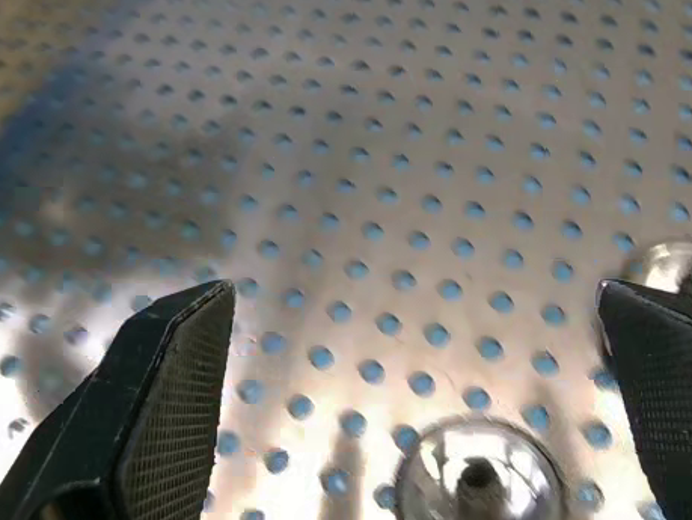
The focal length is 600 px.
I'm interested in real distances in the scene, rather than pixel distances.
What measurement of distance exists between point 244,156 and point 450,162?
81mm

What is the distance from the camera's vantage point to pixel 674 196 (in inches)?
7.97

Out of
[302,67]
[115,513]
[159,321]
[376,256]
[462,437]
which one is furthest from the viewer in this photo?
[302,67]

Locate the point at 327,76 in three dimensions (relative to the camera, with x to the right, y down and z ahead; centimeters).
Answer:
(-0.8, -8.1, 25.9)

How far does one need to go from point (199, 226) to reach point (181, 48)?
4.50 inches

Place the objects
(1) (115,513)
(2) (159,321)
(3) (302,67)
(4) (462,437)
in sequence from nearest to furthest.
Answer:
(1) (115,513) < (2) (159,321) < (4) (462,437) < (3) (302,67)

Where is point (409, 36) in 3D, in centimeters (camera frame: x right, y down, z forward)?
(2.9, -10.2, 26.7)

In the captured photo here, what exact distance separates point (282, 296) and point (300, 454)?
53 mm

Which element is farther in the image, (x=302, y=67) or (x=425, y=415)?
(x=302, y=67)

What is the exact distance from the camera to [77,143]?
25.4 cm

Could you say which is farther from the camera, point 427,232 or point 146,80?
point 146,80

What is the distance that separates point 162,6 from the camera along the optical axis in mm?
306

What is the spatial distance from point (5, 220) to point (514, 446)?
20.7 cm

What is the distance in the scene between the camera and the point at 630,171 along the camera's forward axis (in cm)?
21.2

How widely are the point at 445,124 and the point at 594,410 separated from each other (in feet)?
0.396

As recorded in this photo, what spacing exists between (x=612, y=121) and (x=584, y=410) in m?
0.116

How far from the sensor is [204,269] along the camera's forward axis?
20.9 centimetres

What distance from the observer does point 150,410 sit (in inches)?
2.63

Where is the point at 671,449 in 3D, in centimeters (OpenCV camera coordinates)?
(4.3, 2.5, 8.0)

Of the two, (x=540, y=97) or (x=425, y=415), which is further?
(x=540, y=97)

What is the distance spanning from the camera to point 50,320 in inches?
8.08

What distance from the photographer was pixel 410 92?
24.6cm

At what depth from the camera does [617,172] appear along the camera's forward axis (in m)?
0.210
